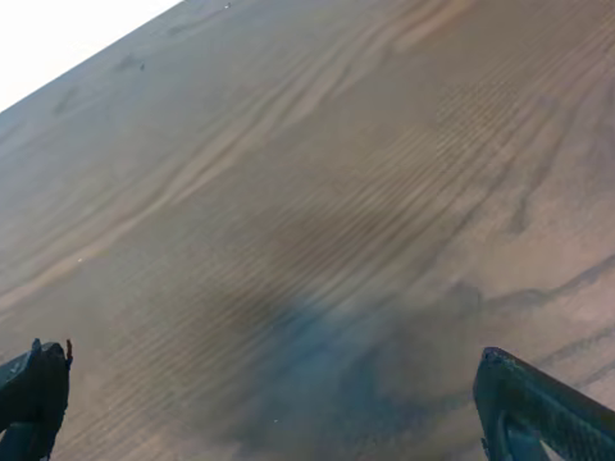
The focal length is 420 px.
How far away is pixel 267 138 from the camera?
0.329 meters

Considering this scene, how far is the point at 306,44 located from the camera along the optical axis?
0.395 meters

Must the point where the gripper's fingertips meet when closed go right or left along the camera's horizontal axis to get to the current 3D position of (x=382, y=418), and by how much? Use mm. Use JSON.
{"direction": "right", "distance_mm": 43}

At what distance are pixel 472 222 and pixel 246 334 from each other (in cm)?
14.1

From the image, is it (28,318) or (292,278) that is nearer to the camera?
(292,278)

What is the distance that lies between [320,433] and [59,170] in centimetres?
34.5

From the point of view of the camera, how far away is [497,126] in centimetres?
27.7

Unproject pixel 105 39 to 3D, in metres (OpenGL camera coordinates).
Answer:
(-0.269, 0.256, -0.527)

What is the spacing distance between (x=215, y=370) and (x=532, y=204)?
196 millimetres

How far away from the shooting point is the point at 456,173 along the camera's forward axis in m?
0.264

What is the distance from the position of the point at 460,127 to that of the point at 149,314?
237 mm

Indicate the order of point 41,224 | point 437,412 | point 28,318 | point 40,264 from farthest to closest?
point 41,224 → point 40,264 → point 28,318 → point 437,412

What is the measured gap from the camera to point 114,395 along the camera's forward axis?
0.230m

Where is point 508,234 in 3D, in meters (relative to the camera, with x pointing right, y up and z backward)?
(0.106, -0.002, -0.231)

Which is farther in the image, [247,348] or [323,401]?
[247,348]

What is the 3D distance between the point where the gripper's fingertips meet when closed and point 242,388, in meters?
0.133

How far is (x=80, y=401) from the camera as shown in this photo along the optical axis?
23.3cm

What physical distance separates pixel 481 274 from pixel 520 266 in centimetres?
1.9

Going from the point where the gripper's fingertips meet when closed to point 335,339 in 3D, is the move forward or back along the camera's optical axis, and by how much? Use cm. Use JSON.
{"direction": "forward", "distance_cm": 12.5}

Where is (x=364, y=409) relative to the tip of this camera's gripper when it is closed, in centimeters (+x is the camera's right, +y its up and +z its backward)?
(3.5, -4.9, -10.3)

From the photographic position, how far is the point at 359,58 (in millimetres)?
361

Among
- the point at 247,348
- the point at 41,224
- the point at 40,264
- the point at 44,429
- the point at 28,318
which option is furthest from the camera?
the point at 41,224

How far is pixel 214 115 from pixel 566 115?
262mm

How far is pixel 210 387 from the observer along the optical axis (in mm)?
220

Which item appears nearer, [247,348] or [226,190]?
[247,348]

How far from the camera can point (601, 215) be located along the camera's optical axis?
0.225 meters

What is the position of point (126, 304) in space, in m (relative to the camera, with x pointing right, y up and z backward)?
(-0.121, -0.049, -0.267)
